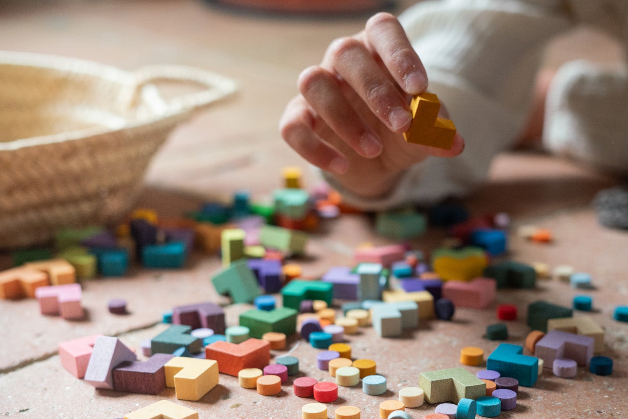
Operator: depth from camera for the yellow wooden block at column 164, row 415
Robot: 0.429 m
